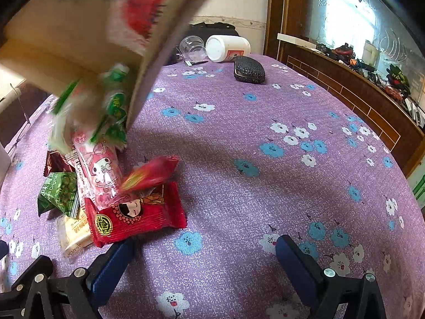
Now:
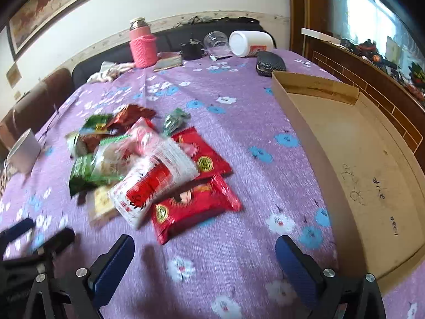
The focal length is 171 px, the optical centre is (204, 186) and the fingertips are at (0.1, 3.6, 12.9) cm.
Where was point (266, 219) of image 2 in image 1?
[260, 241]
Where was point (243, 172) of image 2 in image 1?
[229, 189]
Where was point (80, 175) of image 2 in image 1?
[47, 196]
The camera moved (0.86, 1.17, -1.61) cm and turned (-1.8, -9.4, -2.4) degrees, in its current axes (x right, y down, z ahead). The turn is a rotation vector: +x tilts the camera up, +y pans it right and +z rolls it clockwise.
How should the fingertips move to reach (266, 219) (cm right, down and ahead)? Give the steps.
In image 1: (260, 241)
Lens distortion: small
Corrected for the turn = (260, 241) rotated by (1.8, 9.4, 2.4) degrees = (290, 242)
Shift in x = 290 - 266 = 24 px
Pixels from centre = 290 - 204 = 86 px
Depth = (focal length · move right - pixels from centre · move ahead) / shift = (171 · 0.86 - 86 · (-1.61)) / 24 = (147.06 - (-138.46)) / 24 = 285.52 / 24 = 11.9 cm
Right of the camera ≈ 4.6 cm
Down from the camera ≈ 2.5 cm
Offset = (right, down, depth) - fingertips = (4.6, 2.5, 11.9) - (0.1, 3.6, 12.9) = (4.5, -1.1, -1.0) cm
Between the fingers? maybe
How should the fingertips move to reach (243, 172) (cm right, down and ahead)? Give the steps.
In image 1: (229, 189)
Lens distortion: small
Corrected for the turn = (229, 189) rotated by (1.8, 9.4, 2.4) degrees = (259, 185)
Shift in x = 259 - 243 = 16 px
Pixels from centre = 259 - 204 = 55 px
Depth = (focal length · move right - pixels from centre · move ahead) / shift = (171 · 0.86 - 55 · (-1.61)) / 16 = (147.06 - (-88.55)) / 16 = 235.61 / 16 = 14.7 cm
Right of the camera = (x - centre x) · depth / focal length = (243 - 204) · 14.7 / 171 = 3.4 cm
Down from the camera = (y - centre y) · depth / focal length = (172 - 186) · 14.7 / 171 = -1.2 cm
Offset = (right, down, depth) - fingertips = (3.4, -1.2, 14.7) - (0.1, 3.6, 12.9) = (3.3, -4.8, 1.8) cm
Between the fingers? no
